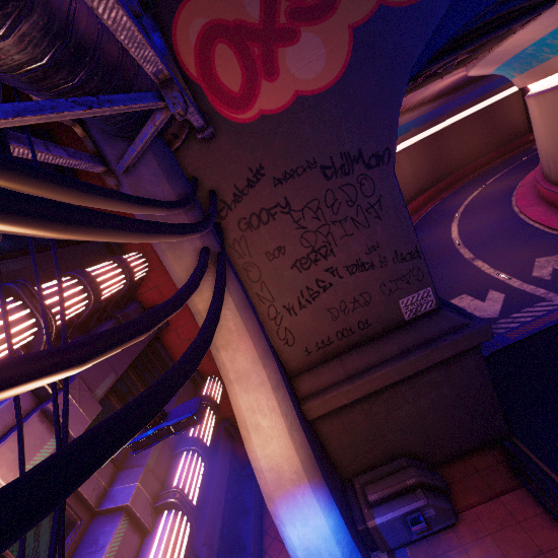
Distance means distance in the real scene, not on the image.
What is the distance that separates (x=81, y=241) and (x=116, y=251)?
0.87 metres

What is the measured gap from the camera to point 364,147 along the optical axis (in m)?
7.72

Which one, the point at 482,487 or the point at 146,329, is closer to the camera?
the point at 146,329

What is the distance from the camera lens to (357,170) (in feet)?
25.7

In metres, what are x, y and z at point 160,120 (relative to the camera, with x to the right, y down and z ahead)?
(-1.59, -2.13, 4.57)

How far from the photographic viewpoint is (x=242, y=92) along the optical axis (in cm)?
738

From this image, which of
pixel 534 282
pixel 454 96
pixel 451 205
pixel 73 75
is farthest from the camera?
pixel 454 96

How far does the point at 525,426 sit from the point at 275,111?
1128cm

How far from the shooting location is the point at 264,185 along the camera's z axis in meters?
7.80

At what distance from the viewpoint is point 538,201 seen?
2560cm

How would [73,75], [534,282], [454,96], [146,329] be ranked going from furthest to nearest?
[454,96]
[534,282]
[73,75]
[146,329]

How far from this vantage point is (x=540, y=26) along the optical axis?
15199mm

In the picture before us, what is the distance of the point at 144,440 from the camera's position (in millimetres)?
2791

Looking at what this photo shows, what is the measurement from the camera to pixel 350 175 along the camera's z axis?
7835mm

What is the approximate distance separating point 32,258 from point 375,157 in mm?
7082

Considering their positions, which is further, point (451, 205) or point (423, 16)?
point (451, 205)

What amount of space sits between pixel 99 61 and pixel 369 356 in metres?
7.94

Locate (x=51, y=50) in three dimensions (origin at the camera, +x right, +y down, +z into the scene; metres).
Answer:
(-1.99, -1.99, 3.01)

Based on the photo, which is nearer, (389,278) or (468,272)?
(389,278)

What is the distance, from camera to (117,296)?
820 cm

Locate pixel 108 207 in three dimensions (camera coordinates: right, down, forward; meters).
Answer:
(-1.46, -0.60, 2.86)

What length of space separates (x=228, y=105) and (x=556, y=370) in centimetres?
1307

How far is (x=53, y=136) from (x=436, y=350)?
38.6ft
